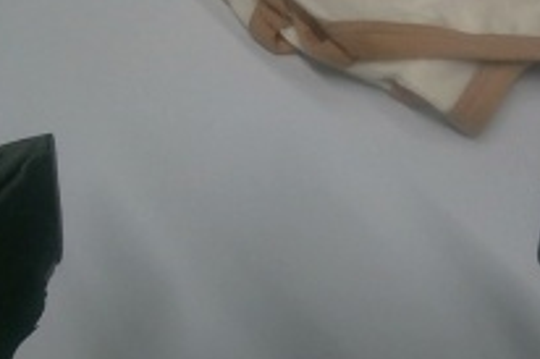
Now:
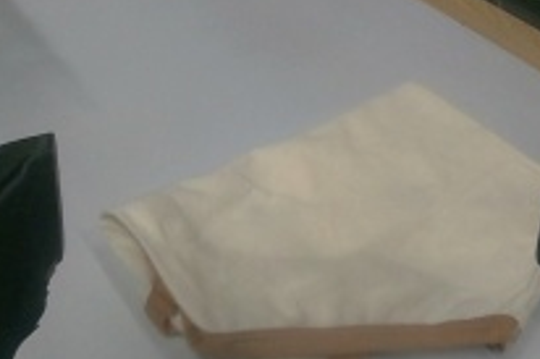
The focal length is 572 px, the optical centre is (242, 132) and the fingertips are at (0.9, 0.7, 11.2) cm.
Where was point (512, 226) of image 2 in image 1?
out of view
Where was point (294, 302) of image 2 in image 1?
[431, 8]
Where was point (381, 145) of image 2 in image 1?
out of view
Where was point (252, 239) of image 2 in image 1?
out of view
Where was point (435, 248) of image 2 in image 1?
out of view
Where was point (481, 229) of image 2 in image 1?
out of view
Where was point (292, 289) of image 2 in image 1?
[424, 2]
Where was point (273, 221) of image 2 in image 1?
out of view
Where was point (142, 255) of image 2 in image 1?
out of view
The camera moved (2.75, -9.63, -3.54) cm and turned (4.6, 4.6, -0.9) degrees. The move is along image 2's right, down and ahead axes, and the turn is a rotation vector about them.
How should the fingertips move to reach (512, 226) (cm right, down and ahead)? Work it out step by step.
In image 1: out of view, so can't triangulate
Estimated depth ≈ 28.7 cm
Right of the camera = (x - centre x) * depth / focal length = (512 - 242) * 28.7 / 572 = 13.5 cm
Down from the camera = (y - centre y) * depth / focal length = (226 - 132) * 28.7 / 572 = 4.7 cm
Offset = (right, down, depth) - fingertips = (13.5, 4.7, 28.7) - (0.9, 0.7, 11.2) = (12.6, 4.0, 17.5) cm
Between the fingers? no
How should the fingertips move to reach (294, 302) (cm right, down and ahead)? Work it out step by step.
In image 1: (431, 8)
Lens distortion: small
With the camera's turn undone = (431, 8) rotated by (-4.6, -4.6, 0.9) degrees = (381, 60)
Parallax in y = 60 - 302 = -242 px
Pixels from centre = 60 - 132 = -72 px
Depth = (focal length * move down - pixels from centre * move ahead) / parallax = (572 * (-9.63) - (-72) * (-3.54)) / (-242) = (-5508.36 - 254.88) / (-242) = -5763.24 / (-242) = 23.8 cm
Right of the camera = (x - centre x) * depth / focal length = (294 - 242) * 23.8 / 572 = 2.2 cm
Down from the camera = (y - centre y) * depth / focal length = (302 - 132) * 23.8 / 572 = 7.1 cm
Offset = (right, down, depth) - fingertips = (2.2, 7.1, 23.8) - (0.9, 0.7, 11.2) = (1.3, 6.4, 12.6) cm
Between the fingers? no
